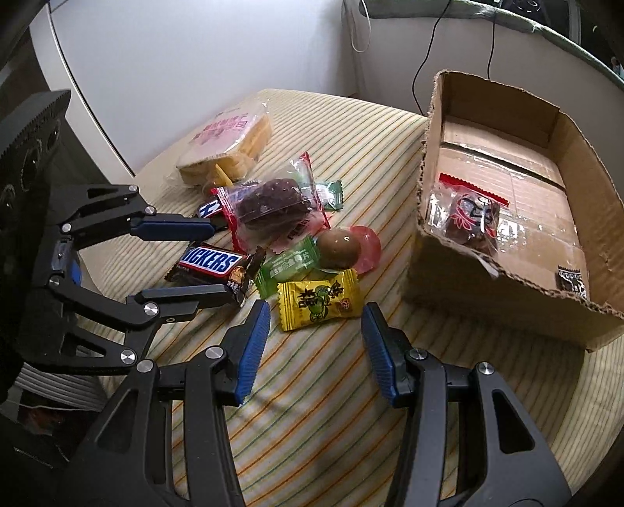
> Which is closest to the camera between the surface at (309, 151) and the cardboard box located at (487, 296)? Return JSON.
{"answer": "cardboard box located at (487, 296)"}
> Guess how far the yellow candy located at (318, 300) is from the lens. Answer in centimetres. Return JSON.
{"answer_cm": 13.0}
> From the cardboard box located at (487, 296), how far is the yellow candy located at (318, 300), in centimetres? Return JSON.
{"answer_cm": 8.7}
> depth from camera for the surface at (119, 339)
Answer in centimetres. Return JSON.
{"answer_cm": 14.2}
